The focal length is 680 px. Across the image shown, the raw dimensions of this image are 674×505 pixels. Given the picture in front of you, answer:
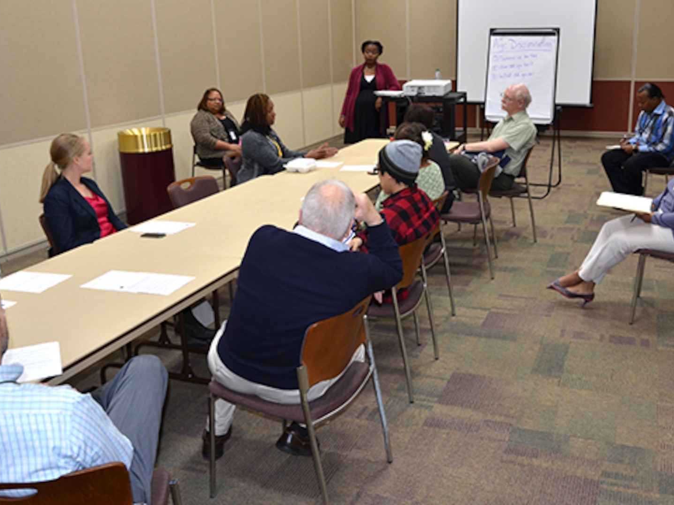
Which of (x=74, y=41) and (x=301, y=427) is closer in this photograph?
(x=301, y=427)

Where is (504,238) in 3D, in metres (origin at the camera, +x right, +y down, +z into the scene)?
(1.36, -0.11, 5.54)

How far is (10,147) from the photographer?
17.4 ft

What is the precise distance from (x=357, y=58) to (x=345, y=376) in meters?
8.94

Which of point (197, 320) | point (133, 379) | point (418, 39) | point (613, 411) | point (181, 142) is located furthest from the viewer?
point (418, 39)

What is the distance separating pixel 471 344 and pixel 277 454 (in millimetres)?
1366

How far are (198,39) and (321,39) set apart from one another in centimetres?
291

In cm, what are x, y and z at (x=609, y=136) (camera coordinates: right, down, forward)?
(388, -165, 972)

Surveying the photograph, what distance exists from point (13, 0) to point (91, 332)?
400 cm

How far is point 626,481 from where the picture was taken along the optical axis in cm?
251

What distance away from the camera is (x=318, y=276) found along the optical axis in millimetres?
2196

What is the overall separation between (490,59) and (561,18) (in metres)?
1.19

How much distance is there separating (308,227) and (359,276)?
0.82 ft

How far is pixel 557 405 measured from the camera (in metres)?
3.06

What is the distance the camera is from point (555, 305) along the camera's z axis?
4.18 meters

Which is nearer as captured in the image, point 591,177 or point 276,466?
point 276,466

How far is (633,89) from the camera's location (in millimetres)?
9375

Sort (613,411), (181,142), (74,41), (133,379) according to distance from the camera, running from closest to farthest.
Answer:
(133,379)
(613,411)
(74,41)
(181,142)

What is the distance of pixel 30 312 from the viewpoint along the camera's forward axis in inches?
94.5

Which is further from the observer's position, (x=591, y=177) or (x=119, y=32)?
(x=591, y=177)

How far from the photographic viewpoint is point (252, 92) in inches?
321

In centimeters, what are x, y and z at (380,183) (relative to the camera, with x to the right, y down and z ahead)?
(23, -36, 357)

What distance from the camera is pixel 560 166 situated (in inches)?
314
